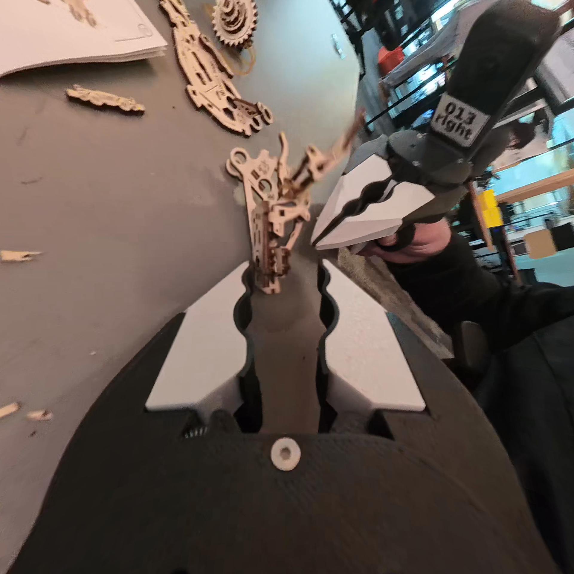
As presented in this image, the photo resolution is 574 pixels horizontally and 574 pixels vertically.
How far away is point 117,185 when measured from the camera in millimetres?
117

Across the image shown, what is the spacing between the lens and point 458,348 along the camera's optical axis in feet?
1.02

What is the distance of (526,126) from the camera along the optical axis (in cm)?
222.9

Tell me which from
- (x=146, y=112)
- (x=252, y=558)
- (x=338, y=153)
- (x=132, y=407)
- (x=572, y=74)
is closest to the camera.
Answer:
(x=252, y=558)

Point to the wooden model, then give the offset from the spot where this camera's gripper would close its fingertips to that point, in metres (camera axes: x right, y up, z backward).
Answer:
(273, 214), offset (-0.008, 0.027, 0.010)

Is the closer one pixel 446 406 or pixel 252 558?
pixel 252 558

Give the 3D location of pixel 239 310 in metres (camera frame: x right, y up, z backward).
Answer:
(-0.019, -0.009, -0.097)

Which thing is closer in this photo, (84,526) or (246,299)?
(84,526)

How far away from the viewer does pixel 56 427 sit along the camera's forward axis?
87mm

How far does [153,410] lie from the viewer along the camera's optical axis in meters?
0.06

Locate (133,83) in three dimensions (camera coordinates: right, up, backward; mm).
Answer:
(-84, 112, -132)

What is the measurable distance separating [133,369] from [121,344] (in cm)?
4.4

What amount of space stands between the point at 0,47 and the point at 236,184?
111 millimetres

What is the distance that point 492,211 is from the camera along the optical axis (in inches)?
83.74

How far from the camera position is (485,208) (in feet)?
6.98

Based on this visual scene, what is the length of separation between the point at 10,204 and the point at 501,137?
2.46 metres

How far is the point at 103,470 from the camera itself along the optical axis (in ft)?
0.17

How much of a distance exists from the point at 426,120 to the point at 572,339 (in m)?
4.03
